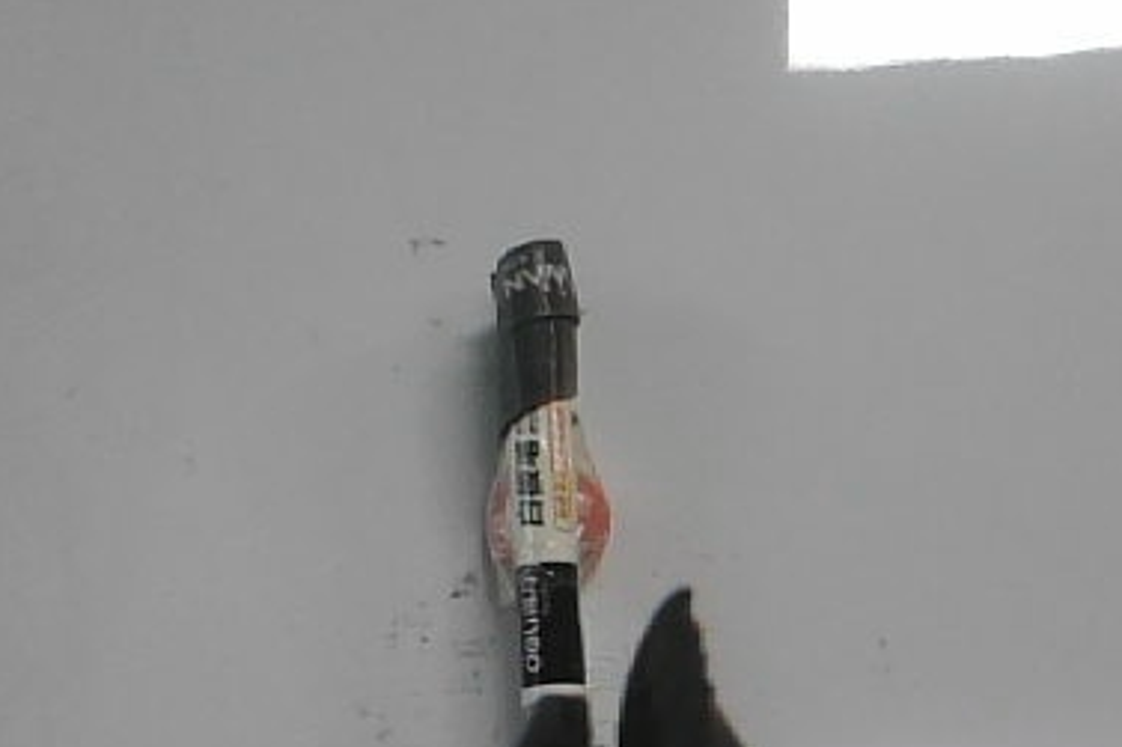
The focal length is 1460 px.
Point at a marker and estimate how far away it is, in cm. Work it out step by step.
Pixel: (546, 498)
Opposite edges: (495, 474), (593, 474)
Span in pixels = 593 - 495 = 98 px
Real span ≈ 2.3 cm
Depth = focal length × real span / span in pixels = 1460 × 2.3 / 98 = 34.3 cm
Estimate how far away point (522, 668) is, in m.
0.352
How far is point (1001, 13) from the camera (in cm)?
40.0
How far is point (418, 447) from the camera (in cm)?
36.8
